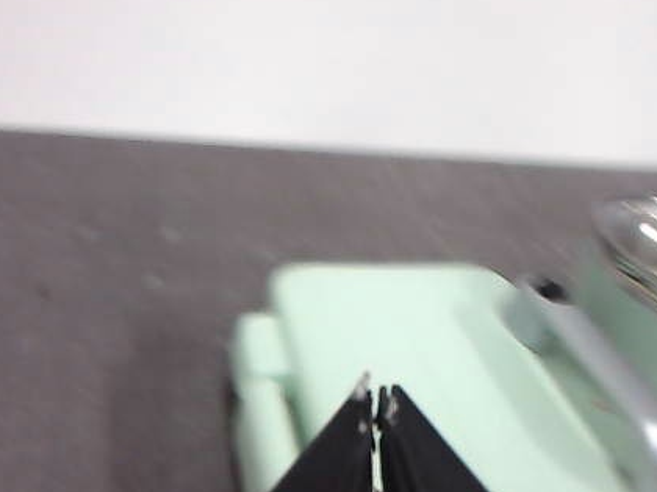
[request] Is the spot at (28, 186) further away from the camera than the spot at (405, 100)?
[reply] No
[request] From where this photo was taken, how far away is the spot at (645, 74) in millimetres? No need to be exact. Spell it out.
[reply] Eight hundred seventy-nine millimetres
[request] What's the length of the vector from the spot at (359, 124) to the spot at (402, 125) in millimetres? No need to be exact. Spell it out.
[reply] Fifty-five millimetres
